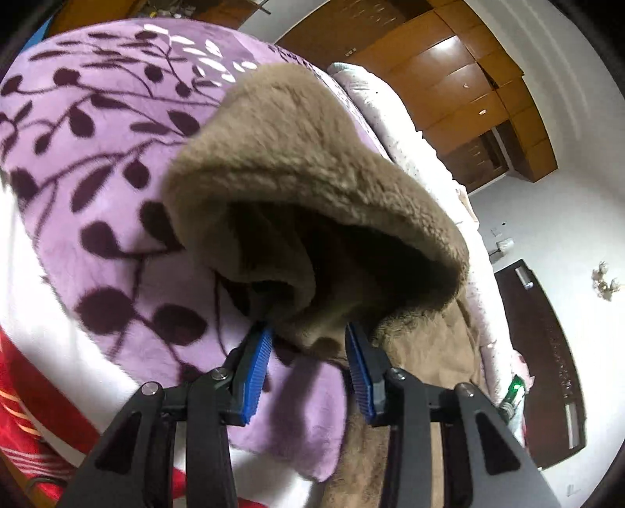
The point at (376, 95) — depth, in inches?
28.8
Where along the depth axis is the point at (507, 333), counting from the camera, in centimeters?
63.1
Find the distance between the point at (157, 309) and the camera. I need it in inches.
3.1
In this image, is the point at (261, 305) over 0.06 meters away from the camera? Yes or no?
Yes.
